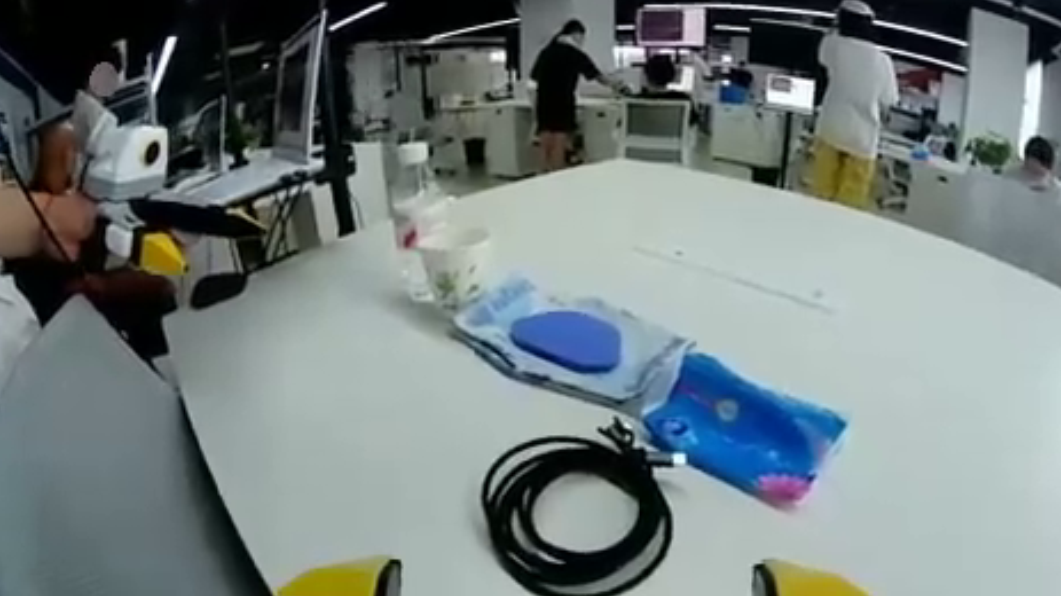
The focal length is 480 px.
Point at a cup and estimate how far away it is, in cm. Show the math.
Location: (452, 251)
Opposite edges: (425, 267), (489, 267)
Size in pixels = 489 - 425 = 64 px
Real size ≈ 6.5 cm
Distance = focal length * real size / size in pixels = 480 * 6.5 / 64 = 48.8 cm
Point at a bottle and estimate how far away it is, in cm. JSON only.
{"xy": [418, 200], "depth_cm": 47.2}
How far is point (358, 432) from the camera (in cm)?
35.2
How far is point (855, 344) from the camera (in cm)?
44.8
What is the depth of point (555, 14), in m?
4.686
